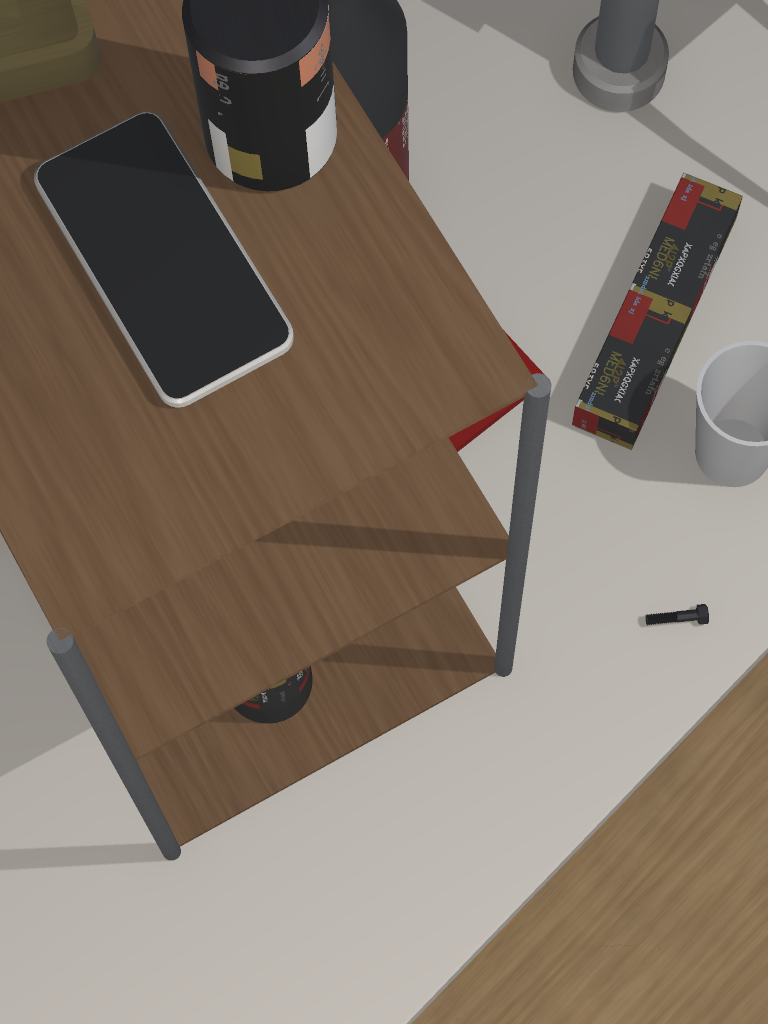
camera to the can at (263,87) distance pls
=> 1.05 m.
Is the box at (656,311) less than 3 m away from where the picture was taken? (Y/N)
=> Y.
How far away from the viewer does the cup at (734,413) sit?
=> 1.63 m.
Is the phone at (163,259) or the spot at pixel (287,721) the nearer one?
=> The phone at (163,259).
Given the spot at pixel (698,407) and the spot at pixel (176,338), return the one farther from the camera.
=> The spot at pixel (698,407).
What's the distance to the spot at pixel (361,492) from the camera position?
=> 1.36 m.
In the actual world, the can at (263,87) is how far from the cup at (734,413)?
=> 0.67 m.
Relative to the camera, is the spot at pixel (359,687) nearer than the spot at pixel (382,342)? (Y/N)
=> N.
